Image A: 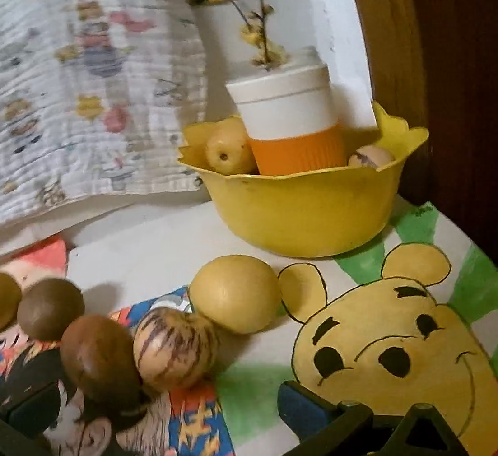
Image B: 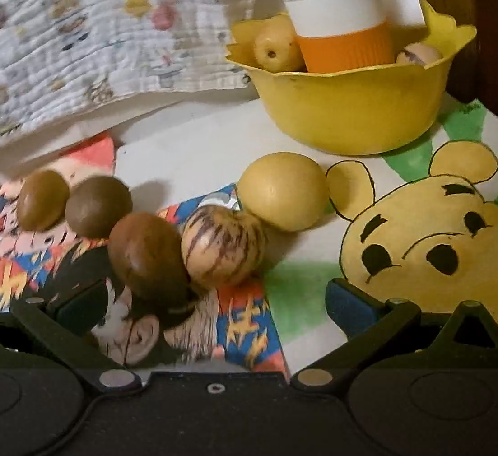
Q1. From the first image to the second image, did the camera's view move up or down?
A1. down

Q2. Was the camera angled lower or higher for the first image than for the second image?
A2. higher

